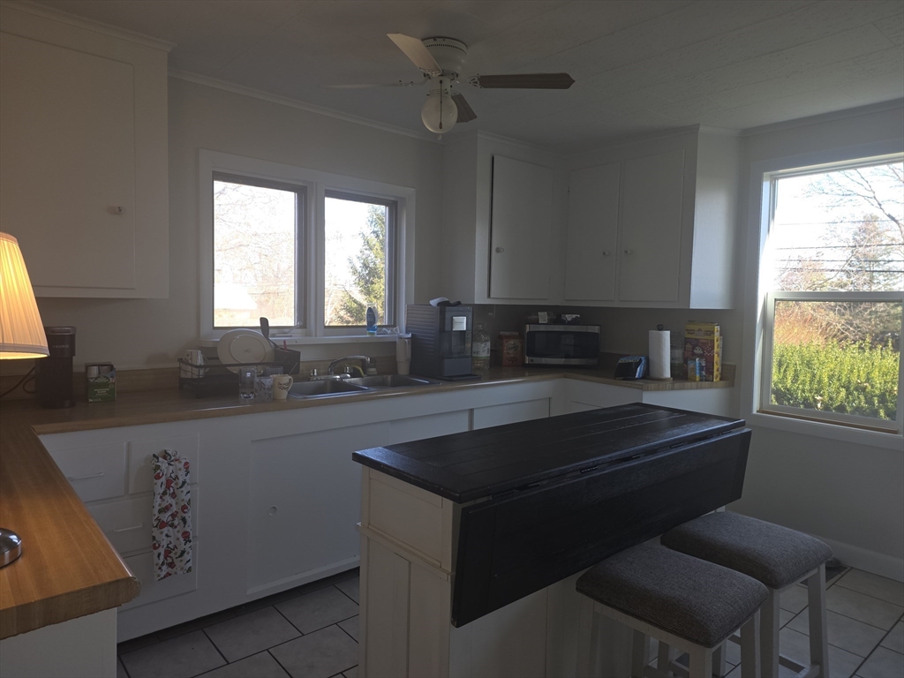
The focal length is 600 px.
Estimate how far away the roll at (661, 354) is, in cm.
361.6
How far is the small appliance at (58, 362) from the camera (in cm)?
241.8
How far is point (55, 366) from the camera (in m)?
2.36
